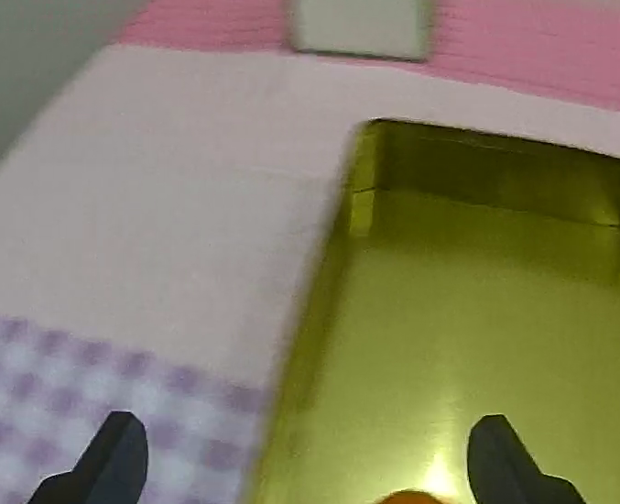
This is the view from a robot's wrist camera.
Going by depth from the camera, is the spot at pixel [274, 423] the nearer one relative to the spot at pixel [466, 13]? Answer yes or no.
Yes.
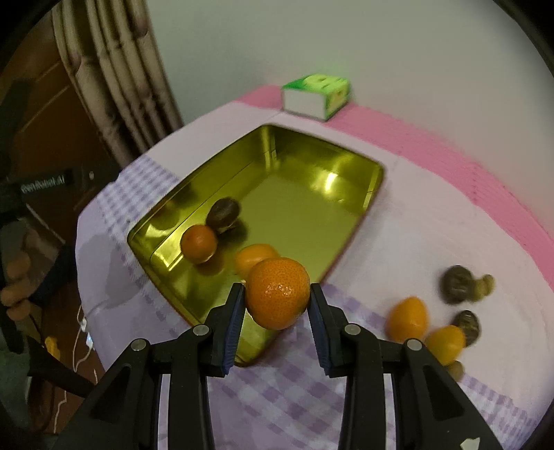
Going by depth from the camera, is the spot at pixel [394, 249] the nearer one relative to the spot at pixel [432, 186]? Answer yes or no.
Yes.
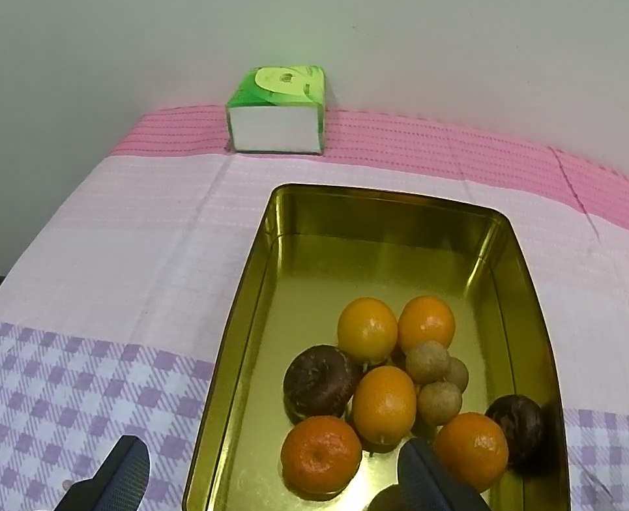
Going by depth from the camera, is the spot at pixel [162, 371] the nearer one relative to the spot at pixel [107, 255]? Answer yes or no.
Yes.
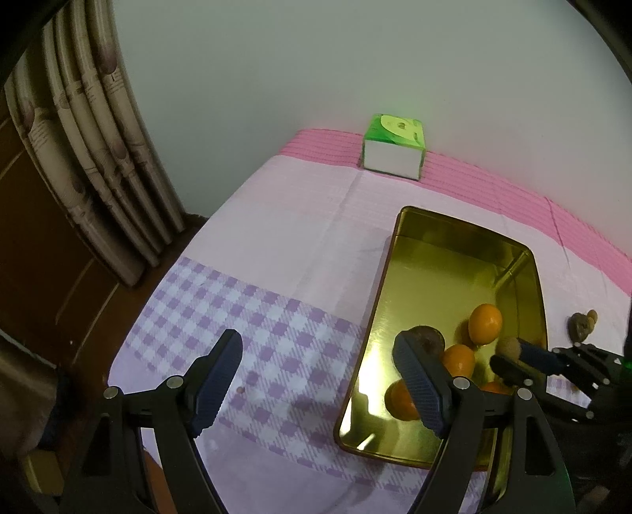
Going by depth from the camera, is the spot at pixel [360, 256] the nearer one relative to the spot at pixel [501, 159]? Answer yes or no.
Yes.
